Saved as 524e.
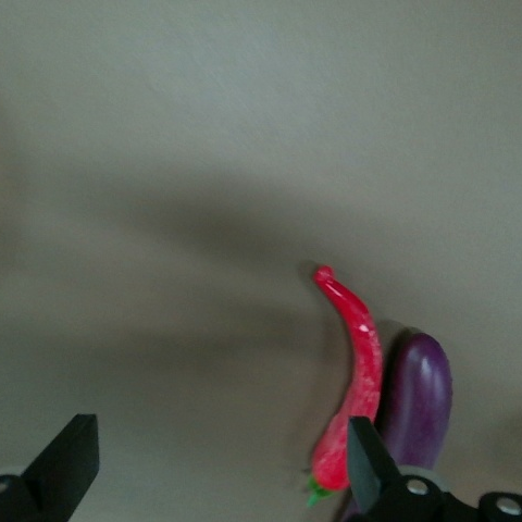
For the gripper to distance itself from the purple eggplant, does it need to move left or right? left
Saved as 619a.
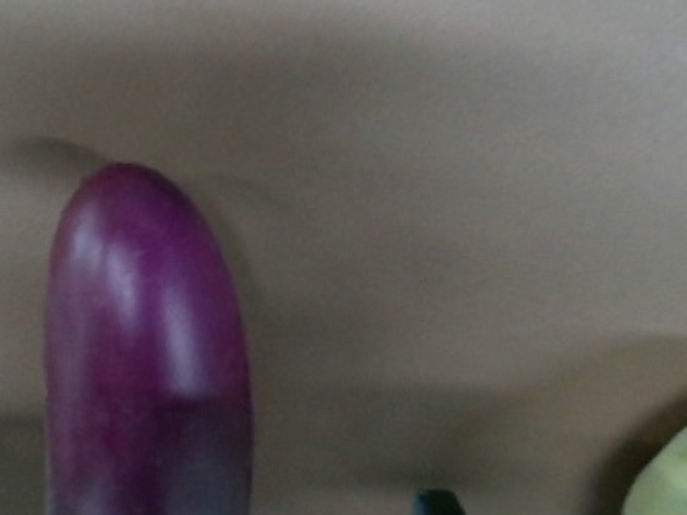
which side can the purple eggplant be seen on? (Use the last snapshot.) left
